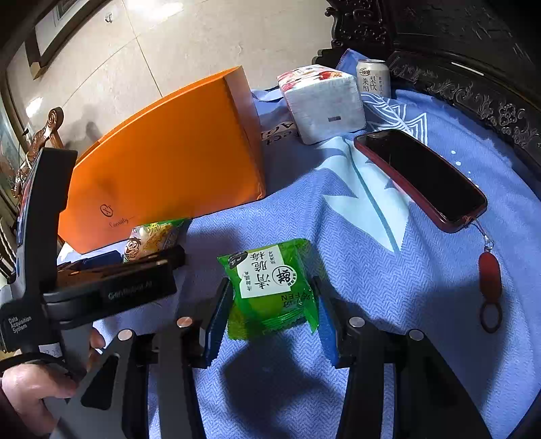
front-most of the surface at x=194, y=134, the surface at x=214, y=332	The surface at x=214, y=332.
the white tissue pack z-depth	200 mm.
the surface at x=343, y=225 ↔ the green snack packet near x=271, y=290 distance	74 mm.
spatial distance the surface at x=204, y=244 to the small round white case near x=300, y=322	Not found.
the surface at x=167, y=286-to-surface at x=252, y=77 depth gap	291 mm.
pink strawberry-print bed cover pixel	Pink strawberry-print bed cover not visible.
the drink can camera range	263 mm.
